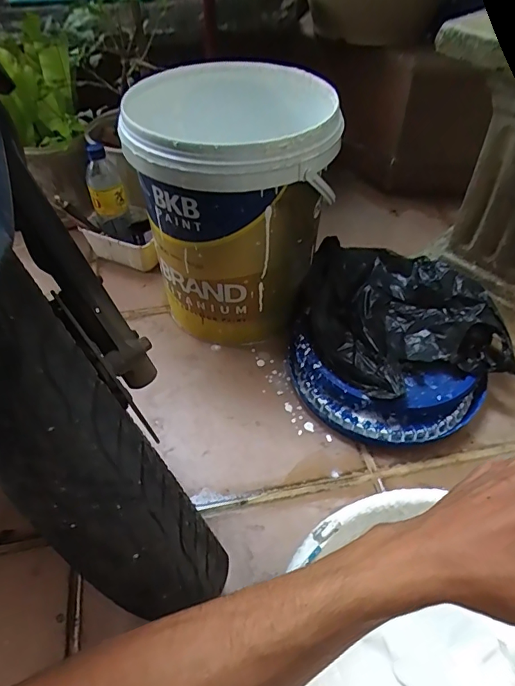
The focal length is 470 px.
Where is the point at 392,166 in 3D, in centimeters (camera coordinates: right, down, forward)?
(31.5, -41.0, 109.2)

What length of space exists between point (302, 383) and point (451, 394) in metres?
0.222

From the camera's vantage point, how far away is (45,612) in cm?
54.4

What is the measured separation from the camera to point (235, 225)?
63.4 centimetres

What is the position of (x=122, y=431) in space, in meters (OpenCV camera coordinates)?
(-0.079, 0.052, 0.274)

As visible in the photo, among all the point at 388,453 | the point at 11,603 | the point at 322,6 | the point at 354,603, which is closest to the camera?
the point at 354,603

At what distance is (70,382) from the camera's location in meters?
0.261

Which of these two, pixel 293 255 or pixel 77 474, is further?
pixel 293 255

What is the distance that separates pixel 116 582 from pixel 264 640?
10.0 cm

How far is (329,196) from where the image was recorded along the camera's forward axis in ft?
2.261

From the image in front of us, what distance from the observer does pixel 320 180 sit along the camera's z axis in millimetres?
639

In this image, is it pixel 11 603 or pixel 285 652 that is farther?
pixel 11 603

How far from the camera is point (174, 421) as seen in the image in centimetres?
72.4

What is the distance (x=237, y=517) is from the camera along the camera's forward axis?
0.621 m

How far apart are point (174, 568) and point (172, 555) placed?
12mm

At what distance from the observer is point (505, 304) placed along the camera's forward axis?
0.785 m

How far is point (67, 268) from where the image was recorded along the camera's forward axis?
1.733 ft

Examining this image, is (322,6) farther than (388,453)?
Yes

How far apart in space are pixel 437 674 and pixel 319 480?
265 mm

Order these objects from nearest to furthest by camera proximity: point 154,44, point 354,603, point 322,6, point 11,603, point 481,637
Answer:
point 354,603
point 481,637
point 11,603
point 154,44
point 322,6

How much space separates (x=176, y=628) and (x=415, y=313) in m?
0.617

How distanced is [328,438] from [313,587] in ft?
1.478

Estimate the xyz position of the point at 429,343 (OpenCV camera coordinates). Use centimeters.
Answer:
(27.0, 0.0, 73.8)
